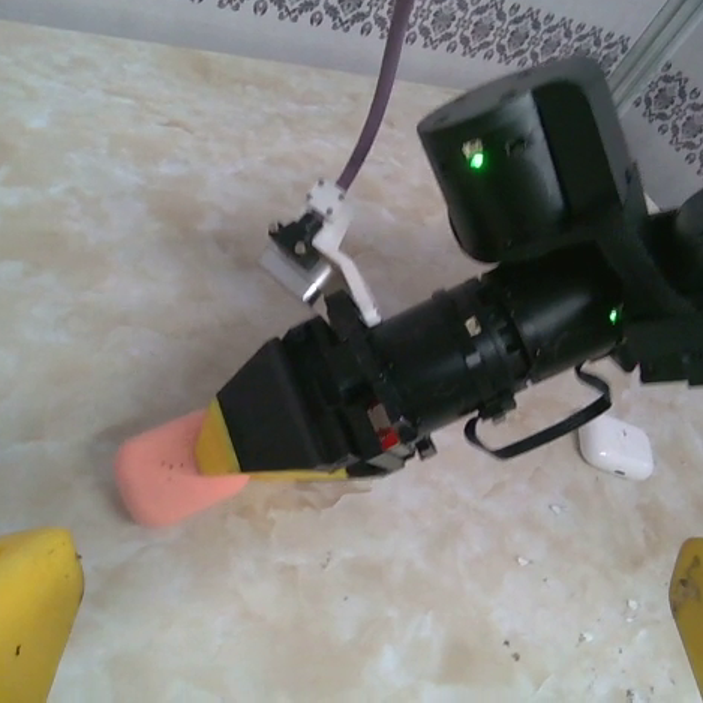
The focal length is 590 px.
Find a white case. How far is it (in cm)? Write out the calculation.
Location: (618, 450)
Endpoints: (608, 471), (624, 422)
Span in the image = √((624 - 608)² + (471 - 422)²) = 52 px
Real span ≈ 3.9 cm
Distance = focal length × real span / span in the image = 590 × 3.9 / 52 = 44.2 cm
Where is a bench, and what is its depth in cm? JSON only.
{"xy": [84, 225], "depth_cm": 37.1}
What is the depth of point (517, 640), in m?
0.33
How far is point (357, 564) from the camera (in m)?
0.31
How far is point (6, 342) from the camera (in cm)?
30.7
